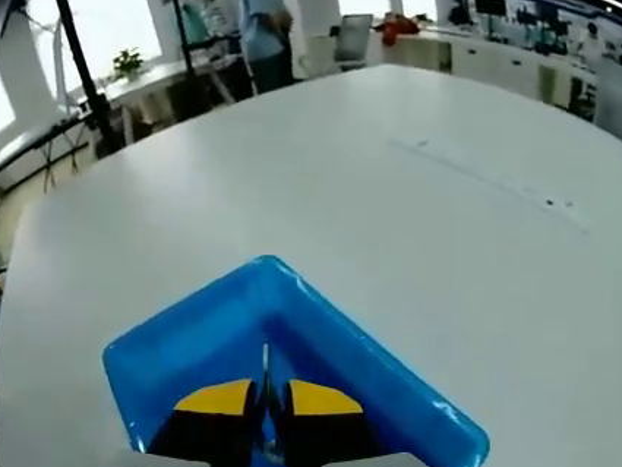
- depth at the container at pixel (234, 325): 0.191 m.
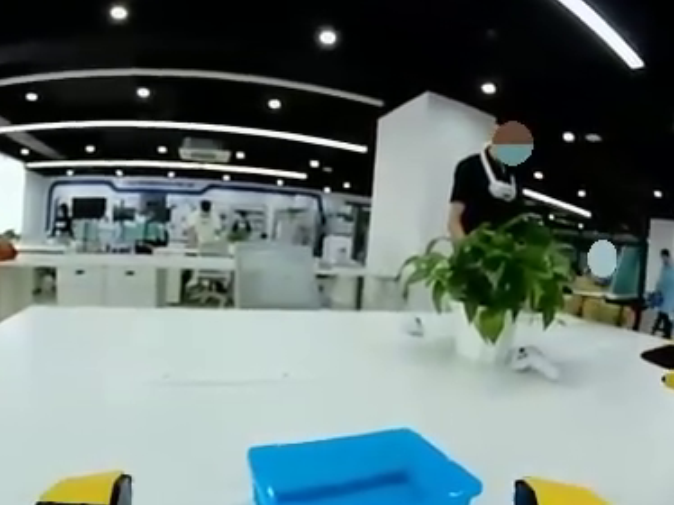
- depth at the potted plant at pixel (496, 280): 0.670 m.
